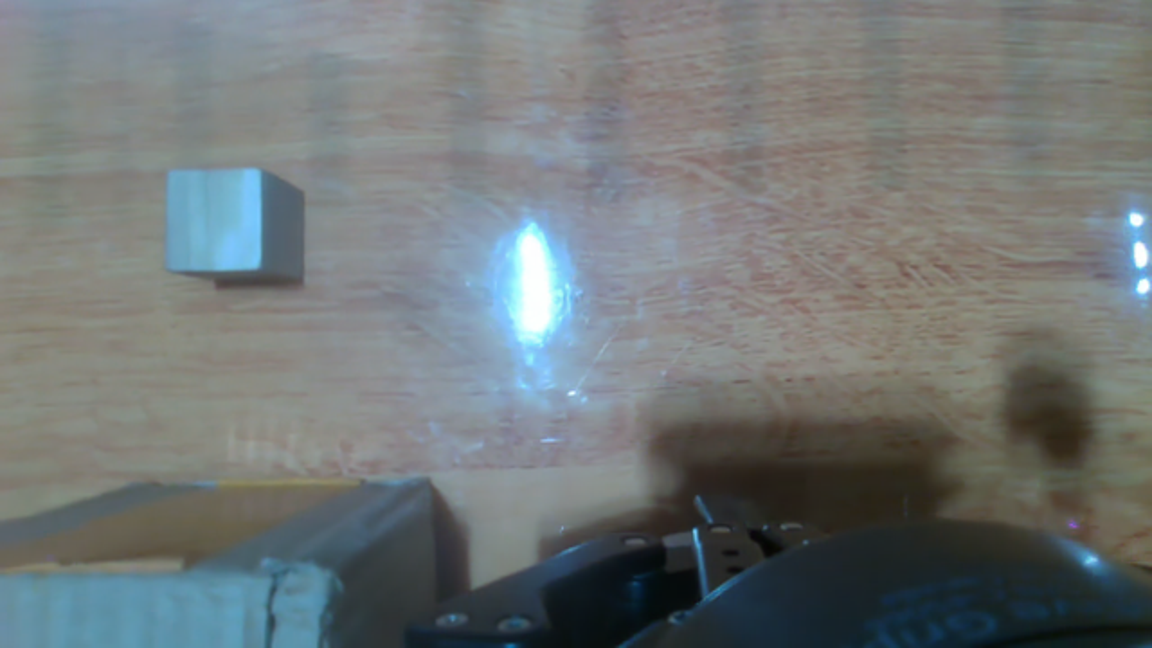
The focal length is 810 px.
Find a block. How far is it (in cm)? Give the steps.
Pixel: (234, 206)
Opposite edges: (168, 225), (303, 225)
Size in pixels = 303 − 168 = 135 px
Actual size ≈ 3.9 cm
Depth = focal length × actual size ÷ size in pixels = 810 × 3.9 ÷ 135 = 23.4 cm
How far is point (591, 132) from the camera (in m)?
0.27
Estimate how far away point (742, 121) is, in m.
0.27
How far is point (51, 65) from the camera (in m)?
0.27
